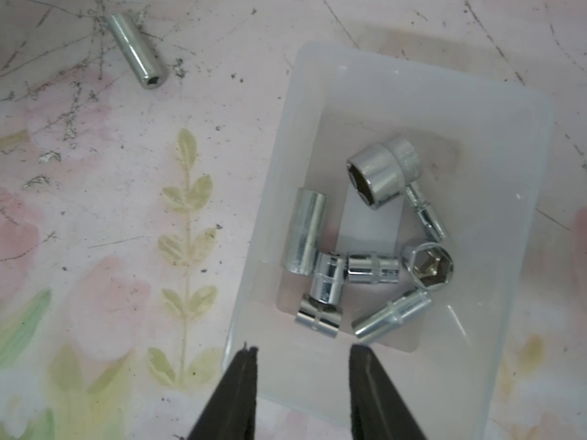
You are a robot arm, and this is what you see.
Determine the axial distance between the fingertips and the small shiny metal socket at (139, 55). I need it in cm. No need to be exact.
16
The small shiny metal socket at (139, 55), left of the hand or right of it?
left
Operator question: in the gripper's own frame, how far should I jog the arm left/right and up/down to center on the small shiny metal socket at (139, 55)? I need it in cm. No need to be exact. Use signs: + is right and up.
-11, 6
